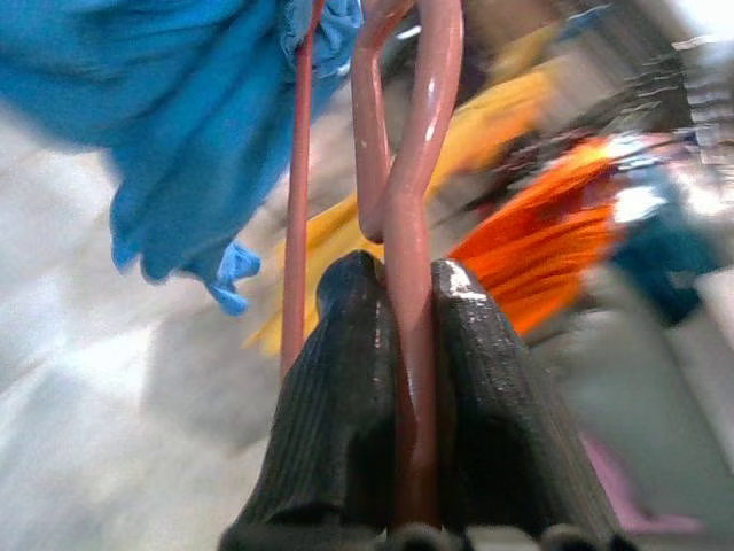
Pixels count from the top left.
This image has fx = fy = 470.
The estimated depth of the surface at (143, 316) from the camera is 885 millimeters.
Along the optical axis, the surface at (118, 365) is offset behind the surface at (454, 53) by 728 millimeters.
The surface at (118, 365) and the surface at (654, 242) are 1090 millimeters apart.
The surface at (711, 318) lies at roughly 915 millimeters from the camera.
